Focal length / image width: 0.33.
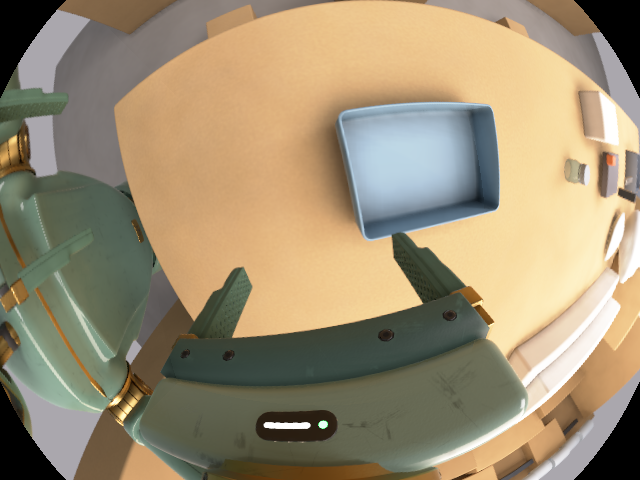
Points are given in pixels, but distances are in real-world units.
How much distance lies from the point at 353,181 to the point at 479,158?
0.200m

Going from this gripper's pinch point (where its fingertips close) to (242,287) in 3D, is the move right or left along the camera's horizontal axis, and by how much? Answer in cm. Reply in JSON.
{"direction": "left", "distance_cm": 5.4}

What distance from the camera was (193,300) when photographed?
1.092 ft

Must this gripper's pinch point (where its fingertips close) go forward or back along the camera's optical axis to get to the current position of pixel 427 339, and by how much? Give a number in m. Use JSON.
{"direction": "back", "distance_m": 0.104}

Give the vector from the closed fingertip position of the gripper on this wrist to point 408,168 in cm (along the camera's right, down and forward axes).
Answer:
(11.3, -10.7, 8.7)

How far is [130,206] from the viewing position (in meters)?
0.367

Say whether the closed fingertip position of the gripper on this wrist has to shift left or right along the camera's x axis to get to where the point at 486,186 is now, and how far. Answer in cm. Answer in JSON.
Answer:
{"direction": "right", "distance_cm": 23.4}

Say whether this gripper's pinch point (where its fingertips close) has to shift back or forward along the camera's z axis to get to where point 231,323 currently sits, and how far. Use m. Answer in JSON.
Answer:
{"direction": "back", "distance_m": 0.038}

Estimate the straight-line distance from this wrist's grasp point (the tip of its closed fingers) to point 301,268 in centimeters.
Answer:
15.5

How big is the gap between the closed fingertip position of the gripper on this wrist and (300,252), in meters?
0.143

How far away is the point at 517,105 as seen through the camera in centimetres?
18.9

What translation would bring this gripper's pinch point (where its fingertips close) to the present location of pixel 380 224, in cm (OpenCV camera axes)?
(7.7, -3.6, 10.4)

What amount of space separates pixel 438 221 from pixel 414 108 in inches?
5.33

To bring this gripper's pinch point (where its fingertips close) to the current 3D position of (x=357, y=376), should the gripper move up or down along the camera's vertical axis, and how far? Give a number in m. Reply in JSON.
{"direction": "down", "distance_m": 0.018}

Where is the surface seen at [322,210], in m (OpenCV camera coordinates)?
(0.003, -0.038, 0.269)

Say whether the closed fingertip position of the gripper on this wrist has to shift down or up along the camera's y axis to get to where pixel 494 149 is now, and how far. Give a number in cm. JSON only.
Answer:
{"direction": "up", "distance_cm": 13.1}

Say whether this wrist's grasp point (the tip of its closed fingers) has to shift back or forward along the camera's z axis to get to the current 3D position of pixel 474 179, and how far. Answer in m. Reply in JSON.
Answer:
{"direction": "forward", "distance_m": 0.088}

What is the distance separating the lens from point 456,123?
0.211 meters

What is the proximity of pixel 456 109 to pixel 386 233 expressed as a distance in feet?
0.647

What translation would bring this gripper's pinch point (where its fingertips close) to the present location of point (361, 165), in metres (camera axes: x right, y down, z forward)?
(0.051, -0.106, 0.087)
